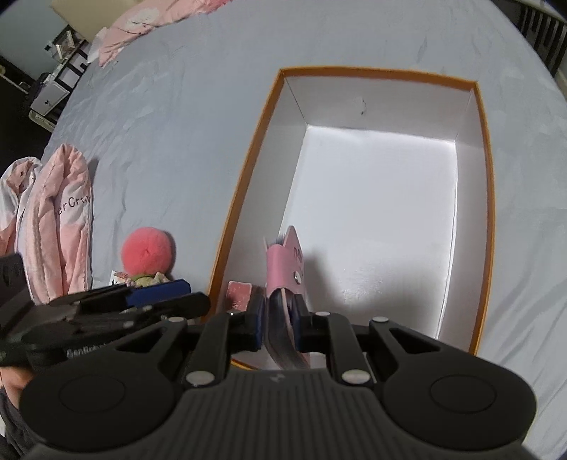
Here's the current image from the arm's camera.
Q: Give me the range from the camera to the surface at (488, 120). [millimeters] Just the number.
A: 273
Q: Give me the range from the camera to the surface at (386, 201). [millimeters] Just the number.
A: 292
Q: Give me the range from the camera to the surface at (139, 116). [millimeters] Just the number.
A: 537
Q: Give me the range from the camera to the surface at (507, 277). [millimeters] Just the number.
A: 224
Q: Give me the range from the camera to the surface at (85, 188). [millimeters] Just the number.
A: 505
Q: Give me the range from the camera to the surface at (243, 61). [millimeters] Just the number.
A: 460
